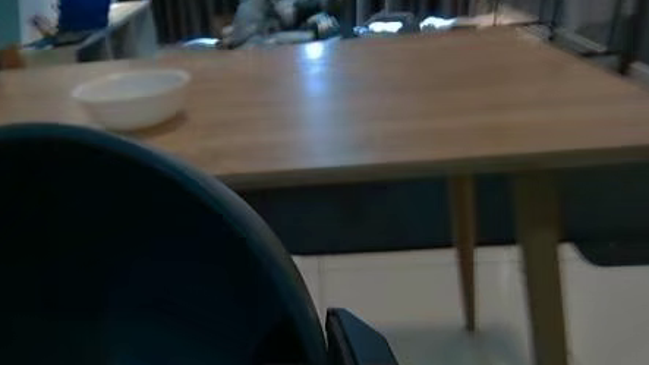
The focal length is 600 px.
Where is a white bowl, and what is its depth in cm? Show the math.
Position in the image: (117, 107)
Endpoints: (87, 107), (186, 92)
Apparent size = sqrt((186 - 87)**2 + (107 - 92)**2) = 100 px
Physical size ~ 12.6 cm
Distance = focal length * physical size / apparent size = 600 * 12.6 / 100 = 75.6 cm
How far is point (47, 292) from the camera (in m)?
0.14
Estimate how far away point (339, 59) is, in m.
0.95
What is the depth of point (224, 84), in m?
0.90
